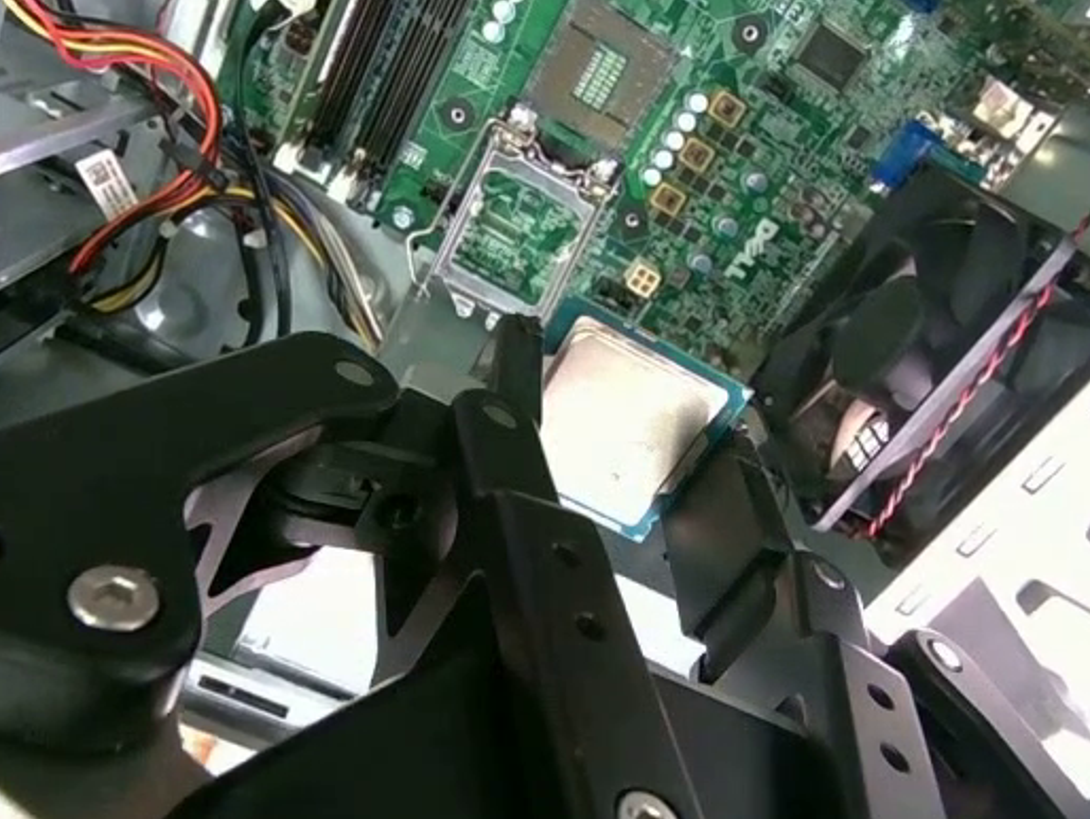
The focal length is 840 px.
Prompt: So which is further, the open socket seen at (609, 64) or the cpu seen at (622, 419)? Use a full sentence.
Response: Between the cpu seen at (622, 419) and the open socket seen at (609, 64), the one that lies farther from the camera is the open socket.

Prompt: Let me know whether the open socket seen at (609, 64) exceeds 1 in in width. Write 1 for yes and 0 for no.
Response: 1

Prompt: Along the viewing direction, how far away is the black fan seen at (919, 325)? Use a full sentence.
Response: Seen from the camera, the black fan seen at (919, 325) lies at a depth of 8.8 in.

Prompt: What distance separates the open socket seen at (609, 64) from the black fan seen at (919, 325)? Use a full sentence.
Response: distance from the open socket seen at (609, 64) to the black fan seen at (919, 325) is roughly 5.8 in

